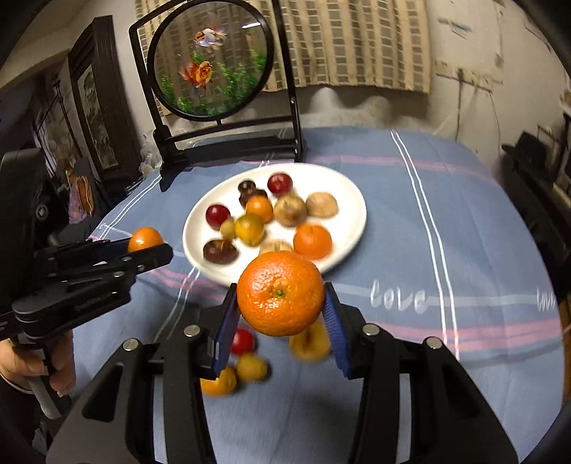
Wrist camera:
which is bigger, the speckled yellow fruit seen at x=250, y=368 or the orange seen at x=280, y=293, in real life?
Answer:
The orange.
To bring the white plate seen at x=345, y=227 over to the speckled yellow fruit seen at x=250, y=368, does the robot need to move it down or up in the image?
Answer:
Down.
The speckled yellow fruit seen at x=250, y=368 is the target. Which way does the white plate seen at x=345, y=227 have to move in the image to reach it, right or left?
Answer:
Left.
The speckled yellow fruit seen at x=250, y=368 won't move. To reach it, does the orange seen at x=280, y=293 go up or down in the image?
Answer:
Down.
For the white plate seen at x=345, y=227 to reach the orange seen at x=280, y=293, which depth direction relative to the camera is needed: farther or closer?
Answer:
Closer.
From the camera's point of view, does the speckled yellow fruit seen at x=250, y=368 need to move closer or farther to get to the orange seen at x=280, y=293?
Answer:
Closer.
